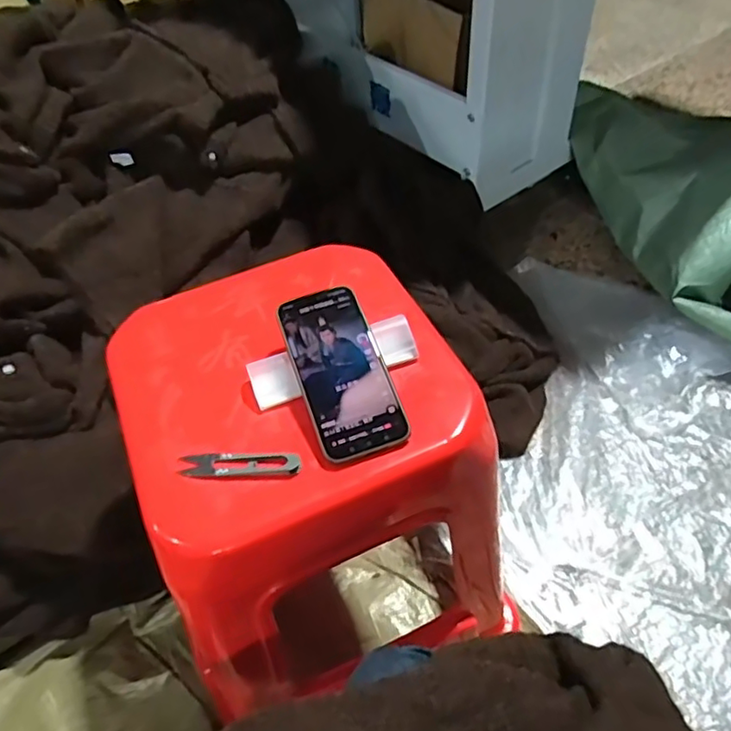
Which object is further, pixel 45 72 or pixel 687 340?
pixel 687 340

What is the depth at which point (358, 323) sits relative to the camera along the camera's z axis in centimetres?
54.2

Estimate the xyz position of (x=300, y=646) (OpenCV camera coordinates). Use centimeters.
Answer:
(-8.3, 36.0, 77.1)

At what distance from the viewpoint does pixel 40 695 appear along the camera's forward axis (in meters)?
0.854

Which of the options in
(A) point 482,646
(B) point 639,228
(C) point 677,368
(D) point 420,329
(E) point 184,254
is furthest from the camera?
(B) point 639,228

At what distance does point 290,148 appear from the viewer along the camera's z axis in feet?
3.502

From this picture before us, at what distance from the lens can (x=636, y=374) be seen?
1126mm

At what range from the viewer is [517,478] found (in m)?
1.029

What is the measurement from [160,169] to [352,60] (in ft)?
2.163

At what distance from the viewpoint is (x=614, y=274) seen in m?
1.369

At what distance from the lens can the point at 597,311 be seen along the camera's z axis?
4.126ft

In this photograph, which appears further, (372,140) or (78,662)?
(372,140)

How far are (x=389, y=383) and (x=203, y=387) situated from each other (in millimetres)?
174

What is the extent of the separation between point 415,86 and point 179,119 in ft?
1.836

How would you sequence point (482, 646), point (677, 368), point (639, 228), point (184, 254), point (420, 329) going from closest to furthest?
point (482, 646) < point (420, 329) < point (184, 254) < point (677, 368) < point (639, 228)

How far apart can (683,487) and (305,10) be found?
1.361m

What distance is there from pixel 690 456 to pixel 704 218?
44.1cm

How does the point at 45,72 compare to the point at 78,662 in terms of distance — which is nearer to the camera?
the point at 78,662

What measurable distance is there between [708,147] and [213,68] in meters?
0.980

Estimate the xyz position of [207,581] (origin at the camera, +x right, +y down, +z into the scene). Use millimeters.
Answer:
(-128, 175, 489)

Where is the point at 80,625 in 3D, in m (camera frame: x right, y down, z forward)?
(-0.407, 0.371, 0.860)

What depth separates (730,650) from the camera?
0.834 metres

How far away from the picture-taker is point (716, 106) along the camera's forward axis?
182.3 cm
